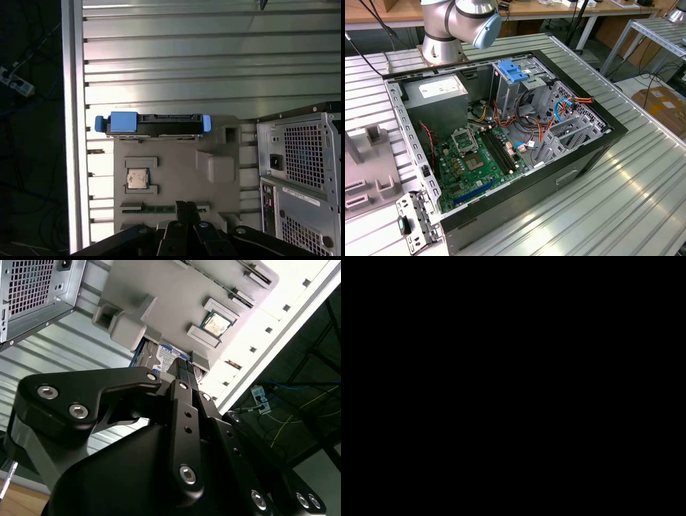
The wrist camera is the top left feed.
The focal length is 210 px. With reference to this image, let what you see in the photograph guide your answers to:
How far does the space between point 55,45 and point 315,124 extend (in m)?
1.340

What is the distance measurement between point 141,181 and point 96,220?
0.109 meters

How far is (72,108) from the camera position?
368 millimetres

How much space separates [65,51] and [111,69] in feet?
0.280

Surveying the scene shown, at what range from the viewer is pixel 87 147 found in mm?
370

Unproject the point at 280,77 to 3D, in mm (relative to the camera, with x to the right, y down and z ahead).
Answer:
(201, -98, 384)

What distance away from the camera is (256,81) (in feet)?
1.252

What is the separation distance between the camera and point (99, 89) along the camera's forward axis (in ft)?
1.224

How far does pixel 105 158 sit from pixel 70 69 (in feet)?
0.552

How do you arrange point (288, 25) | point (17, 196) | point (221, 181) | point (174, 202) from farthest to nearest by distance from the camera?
point (17, 196) > point (288, 25) > point (174, 202) > point (221, 181)

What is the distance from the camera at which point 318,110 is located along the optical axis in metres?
0.219

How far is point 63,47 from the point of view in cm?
37.1

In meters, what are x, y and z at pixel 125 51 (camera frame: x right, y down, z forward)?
(-0.081, -0.142, 0.377)

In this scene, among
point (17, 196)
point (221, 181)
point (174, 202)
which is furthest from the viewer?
point (17, 196)

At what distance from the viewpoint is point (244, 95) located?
1.247ft

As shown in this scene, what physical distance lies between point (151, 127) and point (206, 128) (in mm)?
56

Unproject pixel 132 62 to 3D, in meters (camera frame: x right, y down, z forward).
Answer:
(-0.067, -0.123, 0.377)

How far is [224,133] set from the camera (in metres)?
0.331

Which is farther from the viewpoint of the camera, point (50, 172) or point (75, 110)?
point (50, 172)

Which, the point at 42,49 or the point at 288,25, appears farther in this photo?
the point at 42,49

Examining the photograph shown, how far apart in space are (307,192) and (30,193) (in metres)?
1.326

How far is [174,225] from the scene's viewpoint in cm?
11.2
